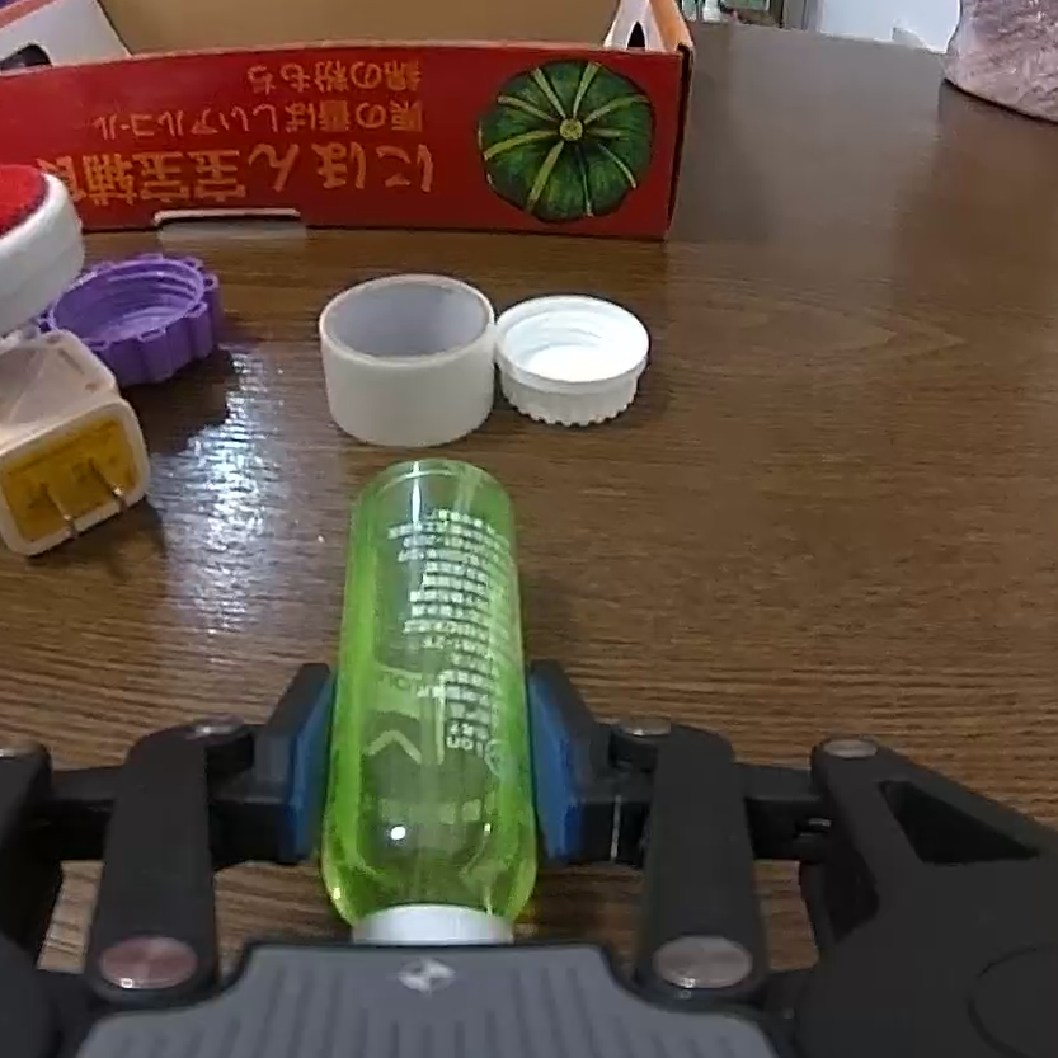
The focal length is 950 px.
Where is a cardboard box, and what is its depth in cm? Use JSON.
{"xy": [473, 87], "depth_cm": 29.4}
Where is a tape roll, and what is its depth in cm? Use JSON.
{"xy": [415, 321], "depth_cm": 25.3}
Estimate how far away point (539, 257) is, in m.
0.317
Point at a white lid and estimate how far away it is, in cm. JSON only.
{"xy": [570, 356], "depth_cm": 24.1}
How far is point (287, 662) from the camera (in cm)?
18.7
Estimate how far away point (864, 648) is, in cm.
18.2
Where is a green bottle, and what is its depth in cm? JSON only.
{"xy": [429, 855], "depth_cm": 10.7}
